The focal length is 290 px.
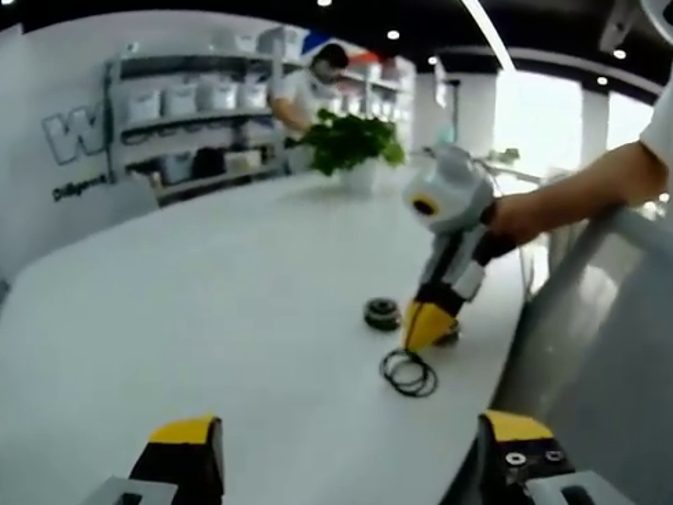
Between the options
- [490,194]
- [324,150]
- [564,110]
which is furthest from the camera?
[564,110]

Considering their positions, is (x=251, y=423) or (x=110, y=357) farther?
(x=110, y=357)

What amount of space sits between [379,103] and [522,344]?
4317 millimetres

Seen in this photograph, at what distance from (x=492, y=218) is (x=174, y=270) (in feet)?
1.644

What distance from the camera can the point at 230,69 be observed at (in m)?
2.326

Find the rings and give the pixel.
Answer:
(406, 373)

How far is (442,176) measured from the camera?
0.249m

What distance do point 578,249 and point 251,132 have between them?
124.27 inches

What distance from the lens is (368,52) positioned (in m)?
3.740

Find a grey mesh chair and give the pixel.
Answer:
(637, 359)

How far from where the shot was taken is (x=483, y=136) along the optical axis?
4.498 meters

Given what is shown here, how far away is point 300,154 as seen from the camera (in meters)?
1.499

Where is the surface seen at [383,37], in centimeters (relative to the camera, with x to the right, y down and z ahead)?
(72.2, -353.7, 379.4)

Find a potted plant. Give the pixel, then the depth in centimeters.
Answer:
(348, 145), 90.4 centimeters

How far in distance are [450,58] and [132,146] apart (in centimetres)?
541.2

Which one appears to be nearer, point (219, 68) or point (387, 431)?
point (387, 431)

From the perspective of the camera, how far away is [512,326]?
302mm

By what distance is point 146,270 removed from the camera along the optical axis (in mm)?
482

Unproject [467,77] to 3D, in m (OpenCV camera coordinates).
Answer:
(2.390, -3.353, 4.390)

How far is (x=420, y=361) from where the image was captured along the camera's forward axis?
259mm
